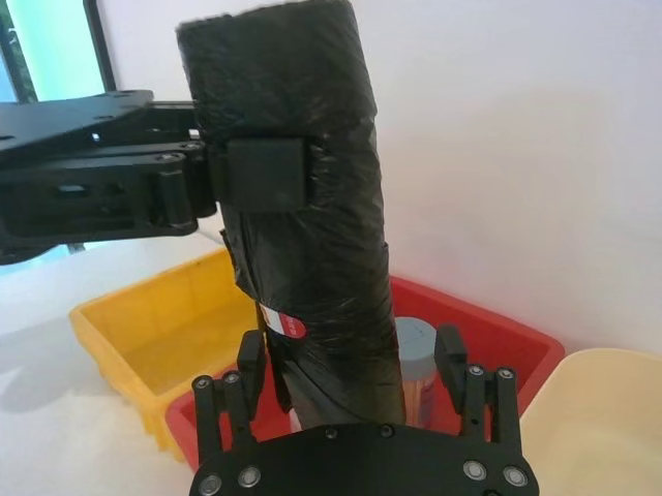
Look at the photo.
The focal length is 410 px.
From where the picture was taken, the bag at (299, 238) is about 11 cm away.
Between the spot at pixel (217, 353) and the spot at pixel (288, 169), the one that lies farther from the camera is the spot at pixel (217, 353).
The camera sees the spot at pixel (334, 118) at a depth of 10 cm.
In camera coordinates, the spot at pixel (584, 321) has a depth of 32 cm.
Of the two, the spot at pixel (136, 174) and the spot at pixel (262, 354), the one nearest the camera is the spot at pixel (136, 174).
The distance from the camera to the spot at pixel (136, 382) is 30 cm.
